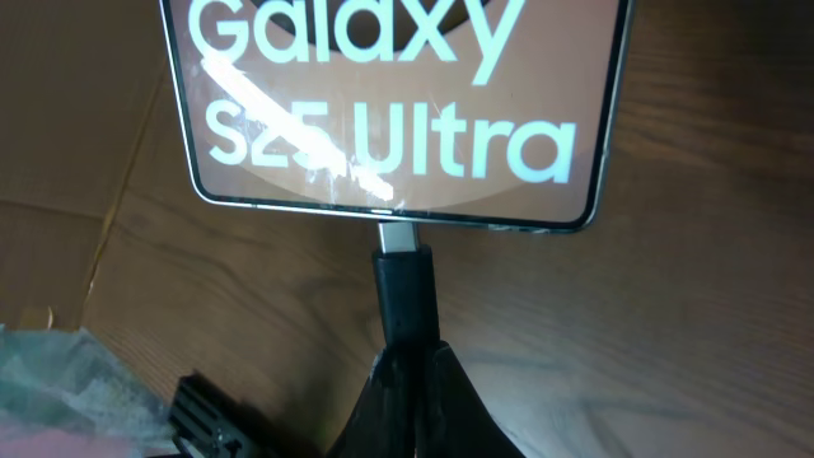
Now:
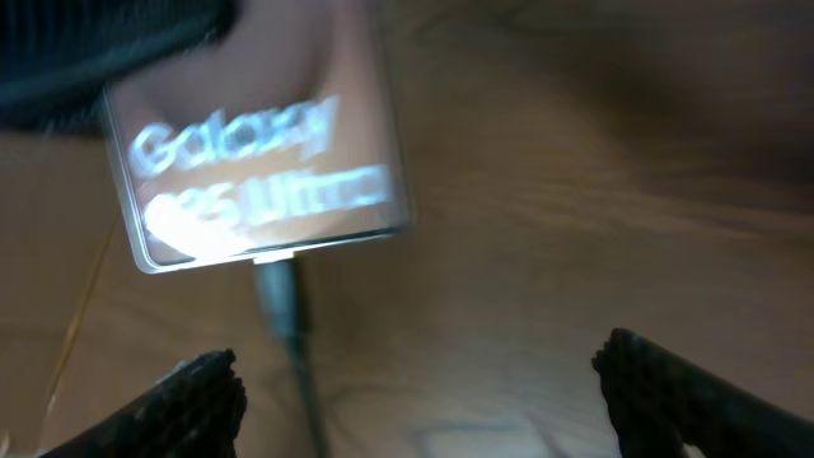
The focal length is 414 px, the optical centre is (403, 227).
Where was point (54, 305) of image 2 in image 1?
[90, 195]
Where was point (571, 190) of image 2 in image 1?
[670, 118]
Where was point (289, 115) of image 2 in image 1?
moved
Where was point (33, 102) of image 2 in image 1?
moved
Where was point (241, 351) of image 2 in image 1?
[274, 260]
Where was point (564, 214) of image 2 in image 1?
[656, 146]
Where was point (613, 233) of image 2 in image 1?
[715, 173]
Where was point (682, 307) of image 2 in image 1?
[788, 265]
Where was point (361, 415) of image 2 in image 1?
hidden
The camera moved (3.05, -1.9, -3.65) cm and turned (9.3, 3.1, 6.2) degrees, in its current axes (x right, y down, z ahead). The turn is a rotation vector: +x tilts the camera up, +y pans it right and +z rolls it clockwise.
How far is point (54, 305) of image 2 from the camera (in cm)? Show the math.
In image 1: (90, 195)
Lens distortion: small
Without the rotation = (90, 195) rotated by (-9.3, -3.1, -6.2) degrees = (53, 299)
Disparity in y = 299 − 305 = -6 px, too small to triangulate
Depth ≈ 73.1 cm
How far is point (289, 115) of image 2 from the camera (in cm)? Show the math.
In image 1: it moved, so can't triangulate
Depth ≈ 10.7 cm
